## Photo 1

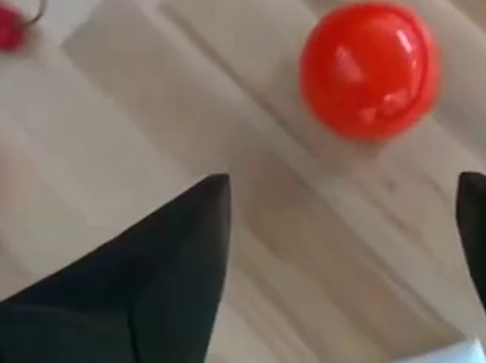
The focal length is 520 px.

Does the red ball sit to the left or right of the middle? right
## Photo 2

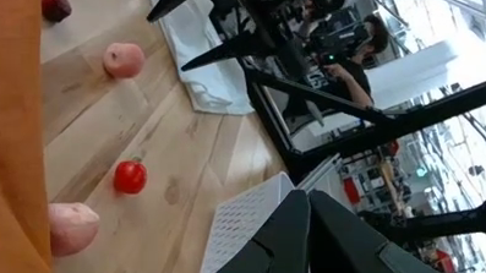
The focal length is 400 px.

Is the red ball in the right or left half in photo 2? left
